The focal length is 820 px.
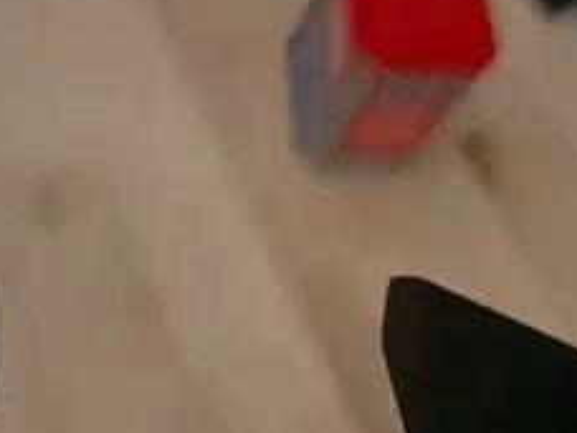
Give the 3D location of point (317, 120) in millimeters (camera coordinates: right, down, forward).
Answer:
(9, -36, 315)

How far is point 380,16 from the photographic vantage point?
0.27m

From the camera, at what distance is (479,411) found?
91 millimetres

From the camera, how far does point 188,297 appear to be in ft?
0.99

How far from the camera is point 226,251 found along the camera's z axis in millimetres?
311

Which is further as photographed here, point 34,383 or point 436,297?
point 34,383

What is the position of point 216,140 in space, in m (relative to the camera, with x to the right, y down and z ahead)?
(-0.030, -0.030, 0.328)

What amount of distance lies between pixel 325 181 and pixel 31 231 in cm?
11.6

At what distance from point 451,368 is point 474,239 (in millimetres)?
249

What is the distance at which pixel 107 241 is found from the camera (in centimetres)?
30.1

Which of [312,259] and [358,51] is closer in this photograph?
[358,51]

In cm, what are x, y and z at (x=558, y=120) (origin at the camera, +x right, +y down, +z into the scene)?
(10.9, -4.1, 37.1)

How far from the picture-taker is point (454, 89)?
282 millimetres

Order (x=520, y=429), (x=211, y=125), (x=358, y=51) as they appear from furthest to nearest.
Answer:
1. (x=211, y=125)
2. (x=358, y=51)
3. (x=520, y=429)

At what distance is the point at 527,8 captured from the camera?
39.1cm

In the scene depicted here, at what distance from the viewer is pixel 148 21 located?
1.118 ft

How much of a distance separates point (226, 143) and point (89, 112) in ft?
0.18

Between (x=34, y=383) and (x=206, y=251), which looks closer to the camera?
(x=34, y=383)

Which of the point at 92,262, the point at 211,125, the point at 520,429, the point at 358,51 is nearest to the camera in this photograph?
the point at 520,429

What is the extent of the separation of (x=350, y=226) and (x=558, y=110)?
0.11m

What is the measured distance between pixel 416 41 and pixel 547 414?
201 mm

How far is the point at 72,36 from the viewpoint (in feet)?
1.08
